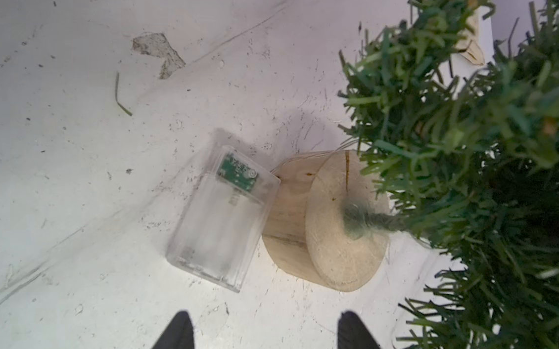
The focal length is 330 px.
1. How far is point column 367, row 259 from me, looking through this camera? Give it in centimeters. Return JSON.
{"estimate_cm": 25.6}
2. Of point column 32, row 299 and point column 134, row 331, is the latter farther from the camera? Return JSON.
{"estimate": true}
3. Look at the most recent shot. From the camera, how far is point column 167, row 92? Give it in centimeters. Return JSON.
{"estimate_cm": 21.2}
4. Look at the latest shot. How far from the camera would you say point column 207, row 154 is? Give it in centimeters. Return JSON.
{"estimate_cm": 23.0}
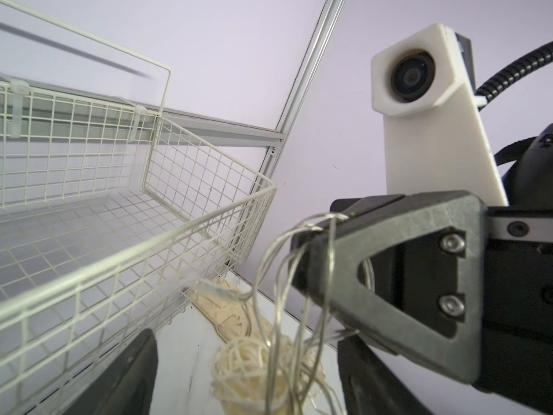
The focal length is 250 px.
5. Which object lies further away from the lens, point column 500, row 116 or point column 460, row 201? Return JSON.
{"estimate": "point column 500, row 116"}
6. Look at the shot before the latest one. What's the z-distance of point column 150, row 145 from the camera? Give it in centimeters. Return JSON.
{"estimate_cm": 20.6}
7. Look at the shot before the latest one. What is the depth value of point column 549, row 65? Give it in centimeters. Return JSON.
{"estimate_cm": 8.5}
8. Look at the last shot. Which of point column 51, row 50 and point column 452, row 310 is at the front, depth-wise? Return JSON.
{"estimate": "point column 452, row 310"}
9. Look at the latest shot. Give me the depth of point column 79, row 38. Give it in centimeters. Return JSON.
{"estimate_cm": 16.5}
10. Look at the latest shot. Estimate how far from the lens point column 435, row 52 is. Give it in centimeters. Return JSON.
{"estimate_cm": 11.6}
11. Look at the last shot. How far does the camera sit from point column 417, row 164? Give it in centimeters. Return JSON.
{"estimate_cm": 14.1}
